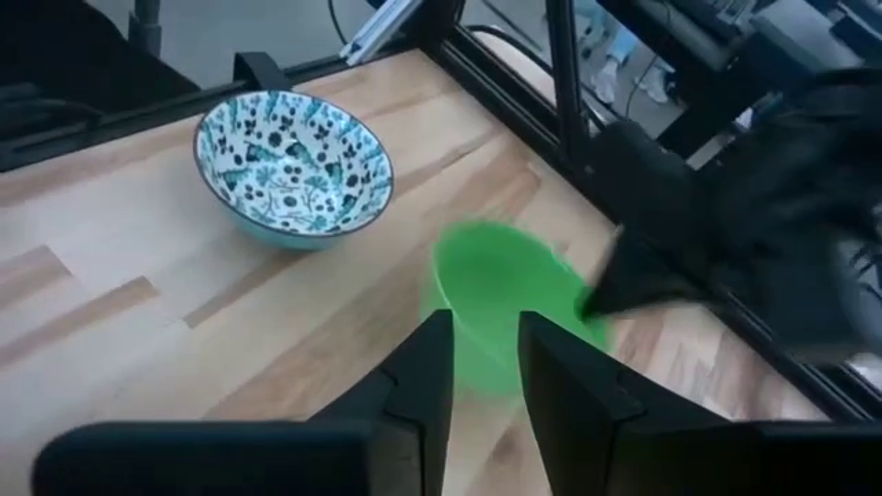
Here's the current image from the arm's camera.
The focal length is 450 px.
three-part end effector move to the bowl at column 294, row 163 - Left: 0.12 meters, then up: 0.00 meters, then forward: 0.23 meters
